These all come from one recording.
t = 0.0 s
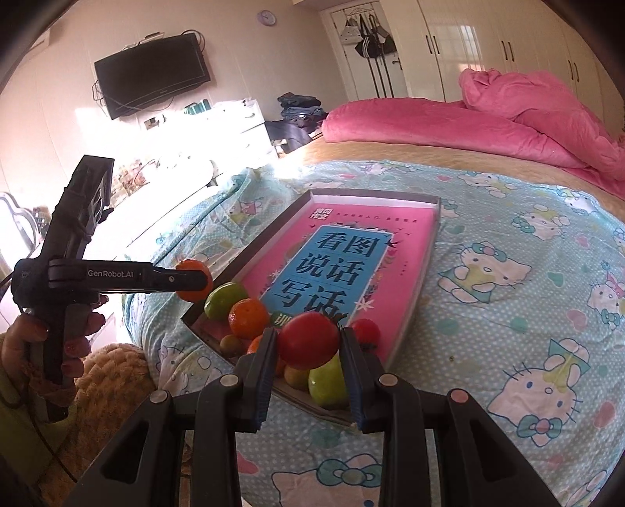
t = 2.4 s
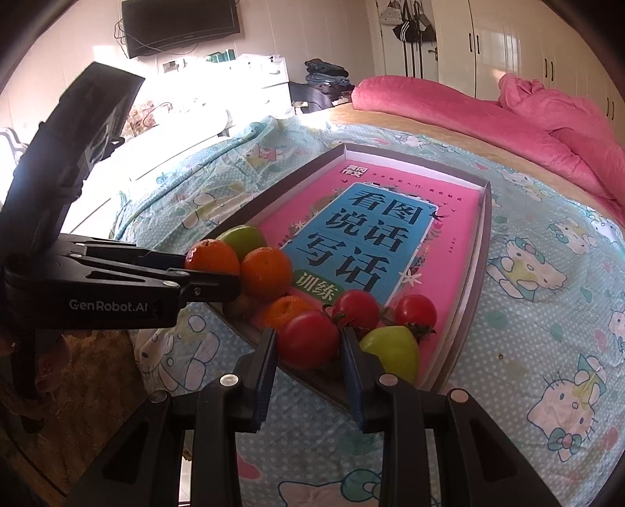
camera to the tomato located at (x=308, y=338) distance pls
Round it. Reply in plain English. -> Roughly 0.11 metres.
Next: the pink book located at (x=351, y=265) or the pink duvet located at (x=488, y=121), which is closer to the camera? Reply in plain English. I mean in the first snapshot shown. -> The pink book is in front.
